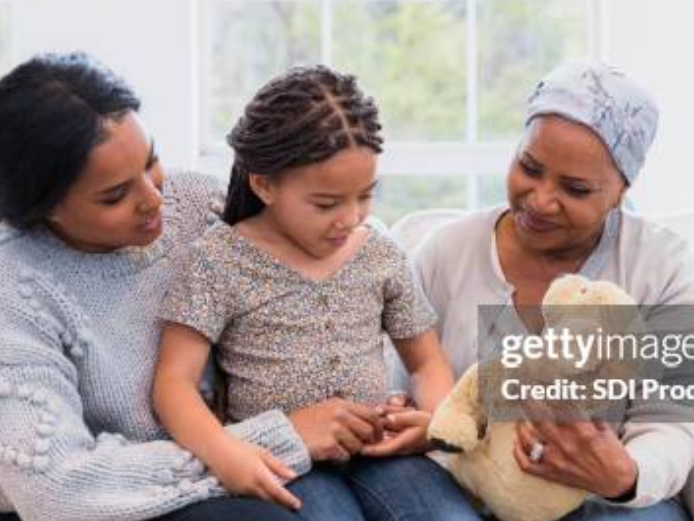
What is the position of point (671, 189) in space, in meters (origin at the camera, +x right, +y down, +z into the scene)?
(0.77, -0.17, 3.54)

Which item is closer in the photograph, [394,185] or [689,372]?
[689,372]

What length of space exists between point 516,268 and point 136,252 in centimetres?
58

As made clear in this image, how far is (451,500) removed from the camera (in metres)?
2.05

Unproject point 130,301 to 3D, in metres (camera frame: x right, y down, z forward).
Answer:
(-0.31, 0.06, 2.18)

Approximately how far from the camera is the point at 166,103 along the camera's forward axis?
3621 mm

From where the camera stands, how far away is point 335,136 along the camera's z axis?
210 centimetres

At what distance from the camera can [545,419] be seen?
2020mm

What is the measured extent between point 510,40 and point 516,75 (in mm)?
89

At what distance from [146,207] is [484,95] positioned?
1.78 meters

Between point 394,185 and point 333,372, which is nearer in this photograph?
point 333,372

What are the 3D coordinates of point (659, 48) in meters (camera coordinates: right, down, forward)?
(0.74, -0.50, 3.53)

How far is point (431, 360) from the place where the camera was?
7.42ft

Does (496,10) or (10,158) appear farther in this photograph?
(496,10)

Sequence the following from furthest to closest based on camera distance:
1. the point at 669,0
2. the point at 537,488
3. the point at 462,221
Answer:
the point at 669,0, the point at 462,221, the point at 537,488

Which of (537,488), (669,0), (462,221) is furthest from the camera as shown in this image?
(669,0)

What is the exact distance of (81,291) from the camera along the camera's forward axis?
7.03 feet

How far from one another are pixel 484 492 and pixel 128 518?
1.60ft

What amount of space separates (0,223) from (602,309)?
0.88 metres

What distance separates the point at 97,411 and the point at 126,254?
240 millimetres

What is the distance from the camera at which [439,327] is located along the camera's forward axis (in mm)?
2356

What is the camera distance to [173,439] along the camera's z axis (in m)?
2.10

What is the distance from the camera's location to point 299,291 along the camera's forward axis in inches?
85.3
